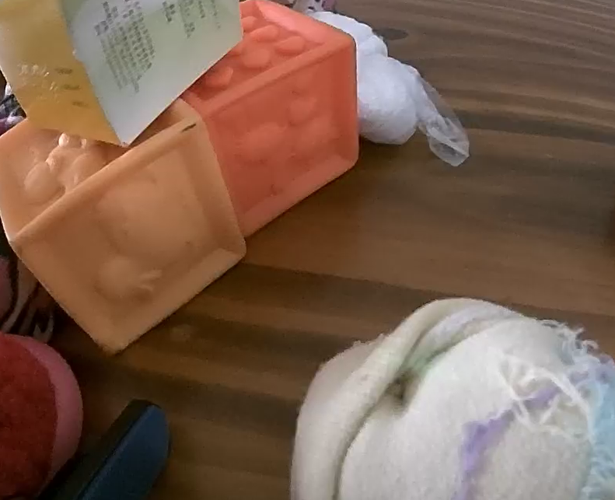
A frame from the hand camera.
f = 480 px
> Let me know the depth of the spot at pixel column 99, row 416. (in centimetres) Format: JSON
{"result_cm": 12.0}
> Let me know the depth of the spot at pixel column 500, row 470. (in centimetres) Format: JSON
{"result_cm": 5.9}
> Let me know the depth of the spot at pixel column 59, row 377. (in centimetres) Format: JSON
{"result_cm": 10.7}
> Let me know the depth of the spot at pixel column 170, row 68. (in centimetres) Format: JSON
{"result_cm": 10.4}
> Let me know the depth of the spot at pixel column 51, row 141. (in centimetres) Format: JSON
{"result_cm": 11.5}
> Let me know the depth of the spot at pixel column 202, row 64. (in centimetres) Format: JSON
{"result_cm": 11.3}
